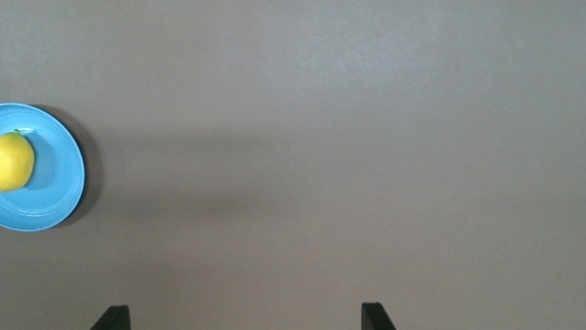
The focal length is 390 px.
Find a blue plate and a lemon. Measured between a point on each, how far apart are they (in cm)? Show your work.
Blue plate: at (51, 195), depth: about 60.4 cm
Lemon: at (8, 156), depth: about 54.8 cm
Gap across the image: about 6.5 cm
Depth gap = 60.4 - 54.8 = 5.6 cm
Distance = sqrt(gap across the image^2 + depth gap^2) = sqrt(6.5^2 + 5.6^2) = 8.6 cm
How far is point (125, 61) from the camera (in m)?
0.574
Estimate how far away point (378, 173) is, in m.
0.596
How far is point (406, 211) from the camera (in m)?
0.607
